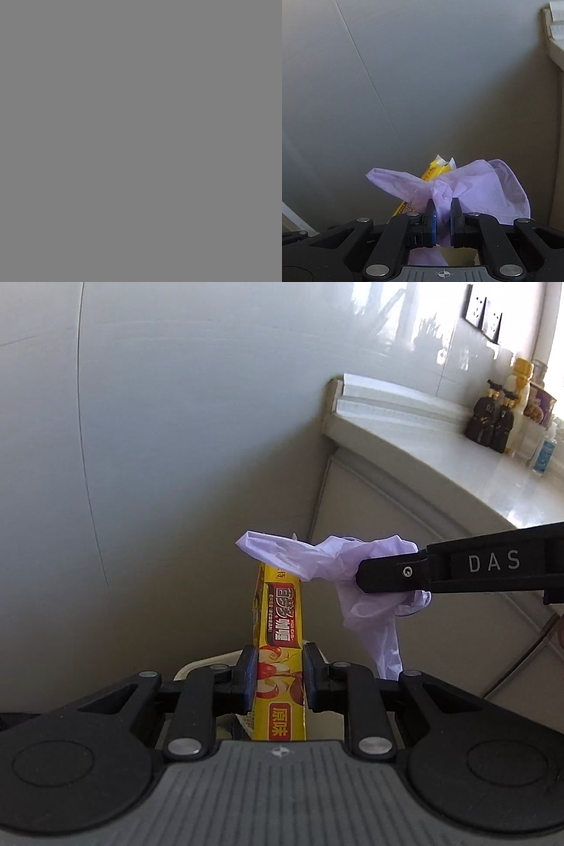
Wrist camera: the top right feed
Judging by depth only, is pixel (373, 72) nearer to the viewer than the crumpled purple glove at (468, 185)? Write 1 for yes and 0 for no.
0
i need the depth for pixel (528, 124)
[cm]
45.0 centimeters
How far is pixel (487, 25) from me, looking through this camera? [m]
0.340 meters
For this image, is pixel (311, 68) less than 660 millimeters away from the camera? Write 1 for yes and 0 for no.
1
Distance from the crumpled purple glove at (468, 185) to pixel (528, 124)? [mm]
388 millimeters
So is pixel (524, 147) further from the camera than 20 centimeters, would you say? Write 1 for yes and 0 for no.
1
